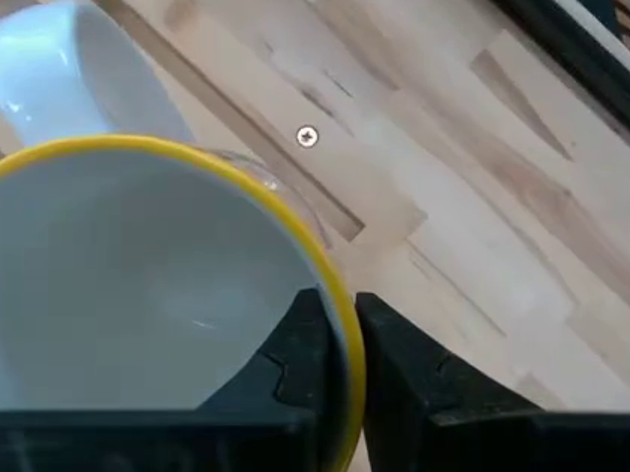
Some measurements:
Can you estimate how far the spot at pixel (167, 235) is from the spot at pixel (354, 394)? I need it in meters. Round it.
approx. 0.07 metres
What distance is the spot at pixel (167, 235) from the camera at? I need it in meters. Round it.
approx. 0.13 metres
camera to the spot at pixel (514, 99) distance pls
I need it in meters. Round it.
approx. 0.37 metres
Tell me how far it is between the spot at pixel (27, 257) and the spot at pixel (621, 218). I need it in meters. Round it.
approx. 0.40 metres
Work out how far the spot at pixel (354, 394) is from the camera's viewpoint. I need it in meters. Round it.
approx. 0.09 metres
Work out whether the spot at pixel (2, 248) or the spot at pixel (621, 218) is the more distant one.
the spot at pixel (621, 218)
